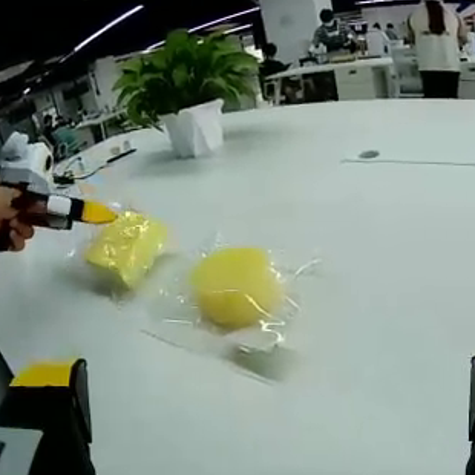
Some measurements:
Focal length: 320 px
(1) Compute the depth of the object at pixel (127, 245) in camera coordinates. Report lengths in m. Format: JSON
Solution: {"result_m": 0.358}
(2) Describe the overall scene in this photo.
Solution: A table in an open office holds two items in clear plastic wrapping and a potted plant. At the left, a hand holds a tool-like object with a pointed tip near one of the wrapped items. People and desks can be seen in the background.
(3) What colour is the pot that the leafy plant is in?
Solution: White
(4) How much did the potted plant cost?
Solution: The photo can't show its price.
